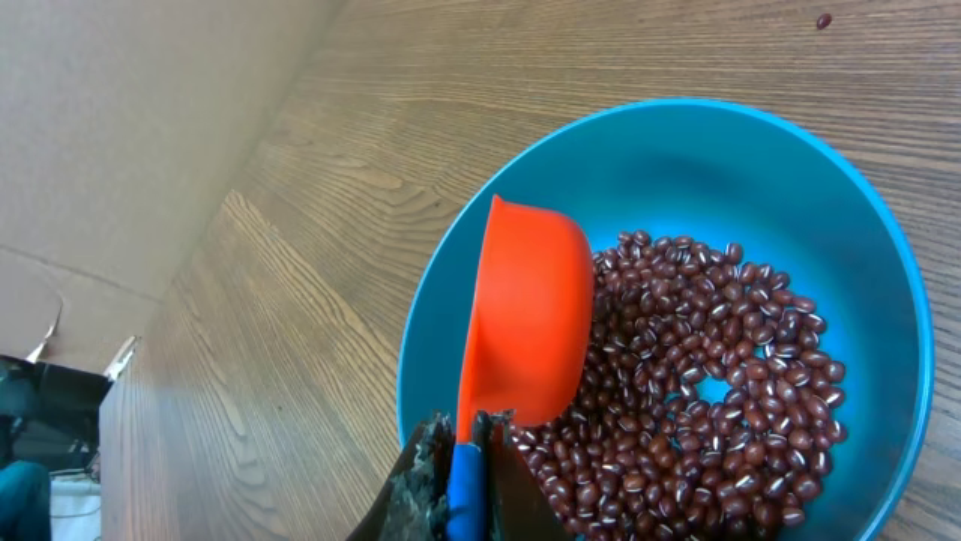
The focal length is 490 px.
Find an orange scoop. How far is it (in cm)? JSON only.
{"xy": [529, 329], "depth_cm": 11.3}
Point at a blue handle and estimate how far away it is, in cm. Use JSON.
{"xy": [469, 478], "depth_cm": 7.3}
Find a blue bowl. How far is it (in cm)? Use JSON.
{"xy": [698, 167], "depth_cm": 18.1}
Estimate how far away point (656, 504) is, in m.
0.161
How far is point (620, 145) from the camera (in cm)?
19.1
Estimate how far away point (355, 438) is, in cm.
36.2
